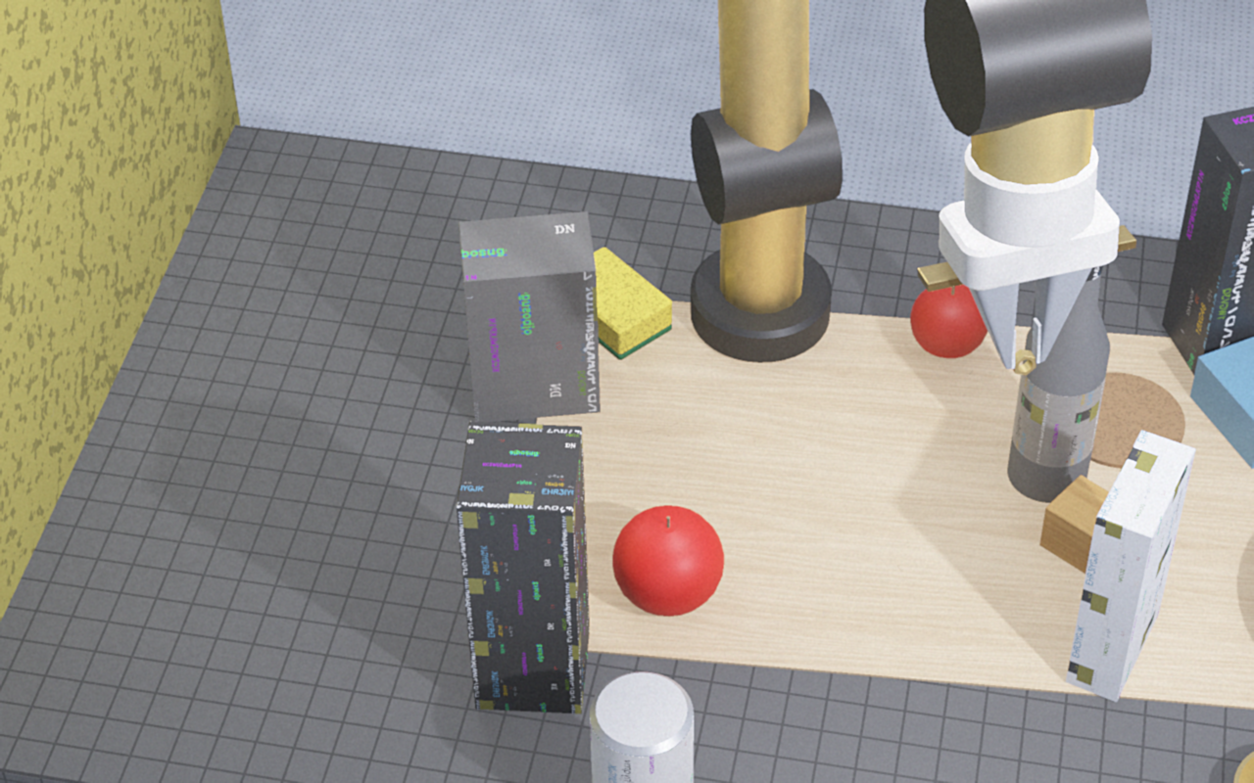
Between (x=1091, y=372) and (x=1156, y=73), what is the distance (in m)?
1.858

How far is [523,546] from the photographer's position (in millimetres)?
1602

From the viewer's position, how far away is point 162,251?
2032 mm

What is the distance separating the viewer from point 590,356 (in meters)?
1.881

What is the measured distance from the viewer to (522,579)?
1626 mm

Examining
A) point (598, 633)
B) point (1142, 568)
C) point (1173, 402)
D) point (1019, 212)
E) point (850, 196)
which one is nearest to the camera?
point (1019, 212)

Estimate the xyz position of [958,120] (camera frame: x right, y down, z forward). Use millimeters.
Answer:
(175, -143, 1316)

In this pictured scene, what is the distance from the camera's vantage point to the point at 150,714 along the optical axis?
68.37 inches

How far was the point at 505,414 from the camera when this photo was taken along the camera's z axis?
191.7 cm

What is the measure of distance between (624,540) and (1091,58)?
60.4 cm

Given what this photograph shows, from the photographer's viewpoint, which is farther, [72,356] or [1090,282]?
[72,356]

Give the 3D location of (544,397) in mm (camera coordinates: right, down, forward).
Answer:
(-63, 5, 1908)

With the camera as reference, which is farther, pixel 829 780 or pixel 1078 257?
pixel 829 780

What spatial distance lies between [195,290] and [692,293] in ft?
1.336

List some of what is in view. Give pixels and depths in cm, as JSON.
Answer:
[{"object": "sponge", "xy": [627, 307], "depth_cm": 196.1}, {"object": "box", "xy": [531, 316], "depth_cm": 184.4}]

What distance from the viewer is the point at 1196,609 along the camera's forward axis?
5.860 ft

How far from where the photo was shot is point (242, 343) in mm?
1989

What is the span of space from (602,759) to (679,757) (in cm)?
4.9
